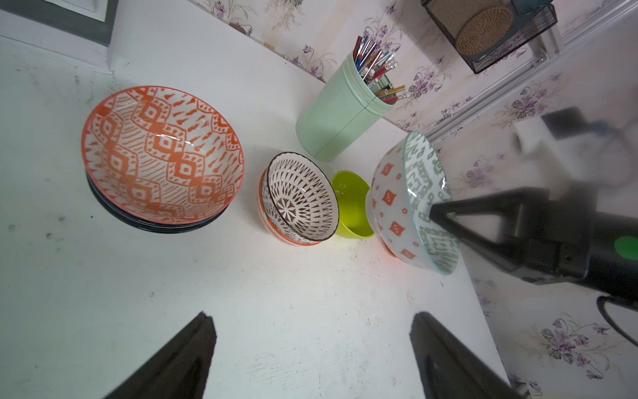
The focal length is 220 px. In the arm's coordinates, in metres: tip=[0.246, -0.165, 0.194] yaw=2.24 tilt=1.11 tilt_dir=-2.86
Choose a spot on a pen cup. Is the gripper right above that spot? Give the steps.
Pen cup: pixel (341, 113)
Spot straight below the gripper: (203, 328)
Offset right in the image ≈ 0.118 m
Offset up in the image ≈ 0.275 m
Image right, in the arm's axes = (cos(yaw), sin(yaw)) = (cos(2.24), sin(2.24)) = (-0.620, 0.784)
Image up, in the arm's axes = (-sin(yaw), cos(yaw)) = (-0.784, -0.620)
Move = offset right * image right + offset up * image up = 0.118 * (-0.620, 0.784) + 0.275 * (-0.784, -0.620) = (-0.289, -0.078) m
New position = tip + move = (0.246, -0.165) + (-0.289, -0.078) = (-0.043, -0.243) m
Length of the move = sqrt((-0.289)^2 + (-0.078)^2) = 0.299 m
Lined up (within 0.02 m)? 0.299 >= 0.02, so no
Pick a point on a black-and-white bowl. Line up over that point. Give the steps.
Black-and-white bowl: pixel (297, 198)
Spot straight below the gripper: (203, 328)
Offset right in the image ≈ 0.086 m
Offset up in the image ≈ 0.154 m
Image right, in the arm's axes = (cos(yaw), sin(yaw)) = (cos(2.24), sin(2.24)) = (-0.620, 0.784)
Image up, in the arm's axes = (-sin(yaw), cos(yaw)) = (-0.784, -0.620)
Move = offset right * image right + offset up * image up = 0.086 * (-0.620, 0.784) + 0.154 * (-0.784, -0.620) = (-0.174, -0.028) m
New position = tip + move = (0.246, -0.165) + (-0.174, -0.028) = (0.072, -0.193) m
Length of the move = sqrt((-0.174)^2 + (-0.028)^2) = 0.176 m
Lined up already (within 0.02 m)? 0.176 >= 0.02, so no
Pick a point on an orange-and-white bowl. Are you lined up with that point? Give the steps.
Orange-and-white bowl: pixel (162, 155)
Spot straight below the gripper: (203, 328)
Offset right in the image ≈ -0.081 m
Offset up in the image ≈ 0.142 m
Image right, in the arm's axes = (cos(yaw), sin(yaw)) = (cos(2.24), sin(2.24)) = (-0.620, 0.784)
Image up, in the arm's axes = (-sin(yaw), cos(yaw)) = (-0.784, -0.620)
Move = offset right * image right + offset up * image up = -0.081 * (-0.620, 0.784) + 0.142 * (-0.784, -0.620) = (-0.061, -0.152) m
New position = tip + move = (0.246, -0.165) + (-0.061, -0.152) = (0.185, -0.317) m
Length of the move = sqrt((-0.061)^2 + (-0.152)^2) = 0.164 m
Lined up (within 0.02 m)? 0.164 >= 0.02, so no
